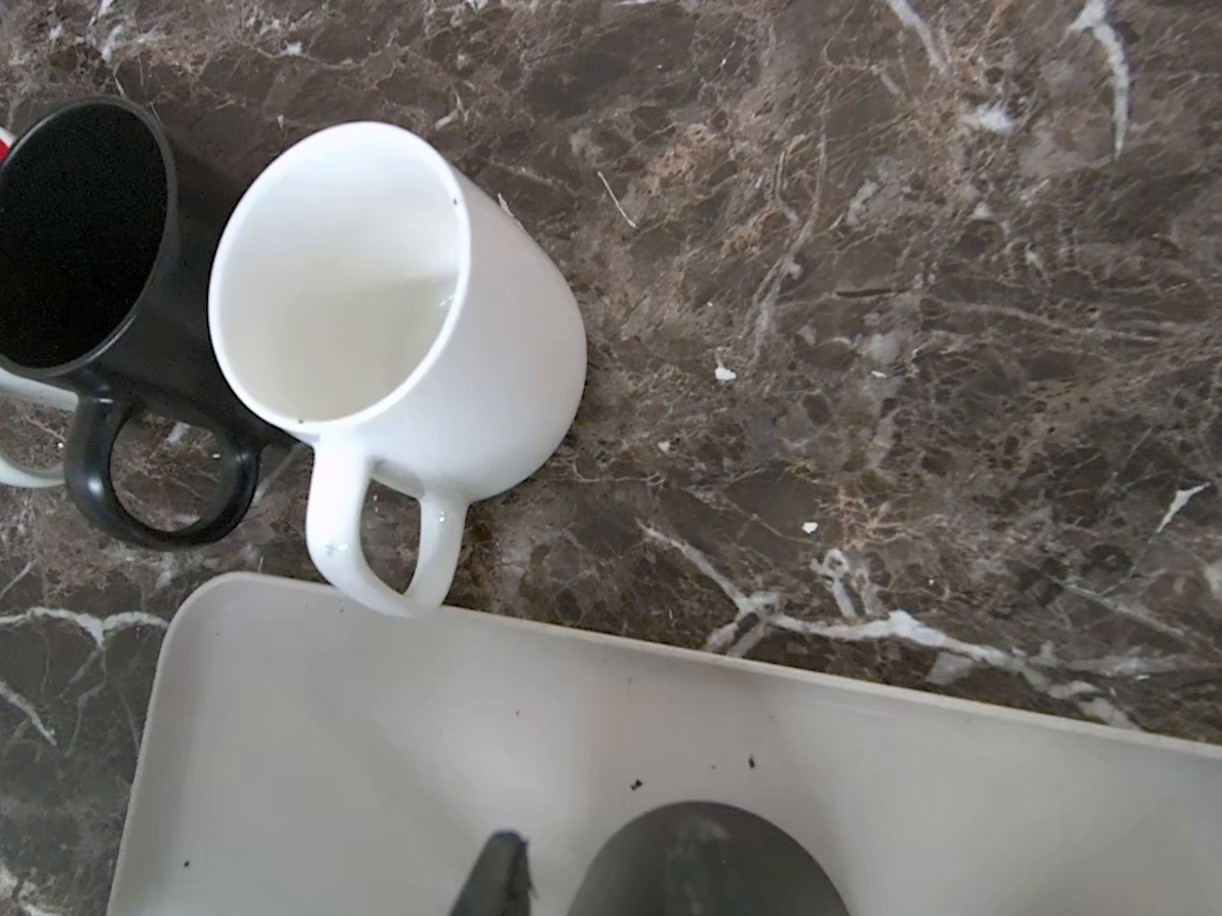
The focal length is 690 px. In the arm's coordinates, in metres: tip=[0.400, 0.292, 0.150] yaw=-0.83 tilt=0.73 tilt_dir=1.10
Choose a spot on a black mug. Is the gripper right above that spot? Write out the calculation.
Black mug: pixel (104, 214)
Spot straight below the gripper: (715, 729)
Error right in the picture ~ -0.192 m
Error up in the picture ~ 0.159 m
Picture right, in the arm's axes = (cos(yaw), sin(yaw)) = (cos(-0.83), sin(-0.83)) = (0.675, -0.738)
Picture up, in the arm's axes = (-sin(yaw), cos(yaw)) = (0.738, 0.675)
Move = error right * picture right + error up * picture up = -0.192 * (0.675, -0.738) + 0.159 * (0.738, 0.675) = (-0.012, 0.249) m
Target = tip + move = (0.400, 0.292) + (-0.012, 0.249) = (0.388, 0.541) m
Distance to move = sqrt((-0.012)**2 + 0.249**2) = 0.249 m
Lined up (within 0.02 m)? 0.249 >= 0.02, so no
